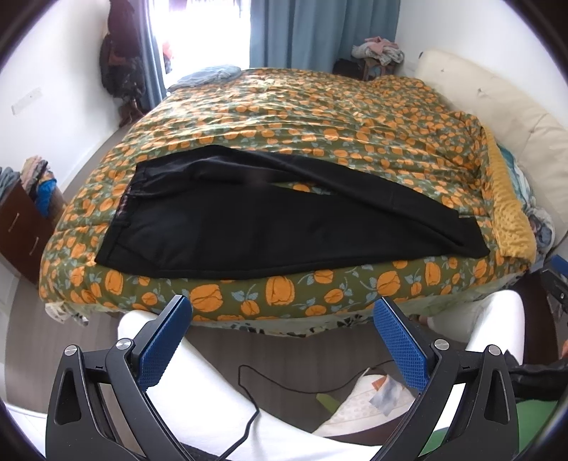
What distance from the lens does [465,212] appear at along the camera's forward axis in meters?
0.47

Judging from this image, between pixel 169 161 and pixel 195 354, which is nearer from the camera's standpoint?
pixel 195 354

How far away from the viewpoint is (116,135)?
180.2cm

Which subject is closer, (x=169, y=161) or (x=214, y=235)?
(x=214, y=235)

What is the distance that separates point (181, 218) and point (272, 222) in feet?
0.59

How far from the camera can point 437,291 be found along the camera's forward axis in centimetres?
37.1

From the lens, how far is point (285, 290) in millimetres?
341

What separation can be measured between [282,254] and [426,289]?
0.989 feet

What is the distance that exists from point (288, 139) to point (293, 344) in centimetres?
68.6

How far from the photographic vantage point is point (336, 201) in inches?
18.14

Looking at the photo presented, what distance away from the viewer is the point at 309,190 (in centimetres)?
48.3

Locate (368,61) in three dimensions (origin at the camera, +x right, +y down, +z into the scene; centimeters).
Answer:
(95.9, -192.3, 171.1)

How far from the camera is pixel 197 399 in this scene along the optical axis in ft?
0.70

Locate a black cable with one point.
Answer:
[257, 409]

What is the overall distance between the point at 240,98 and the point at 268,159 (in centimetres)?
65.0

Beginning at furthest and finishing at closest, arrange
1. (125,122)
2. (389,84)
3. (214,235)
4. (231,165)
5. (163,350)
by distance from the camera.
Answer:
(125,122)
(389,84)
(231,165)
(214,235)
(163,350)

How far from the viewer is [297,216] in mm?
423

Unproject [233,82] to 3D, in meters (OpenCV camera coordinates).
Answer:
(-0.303, -0.962, 1.115)
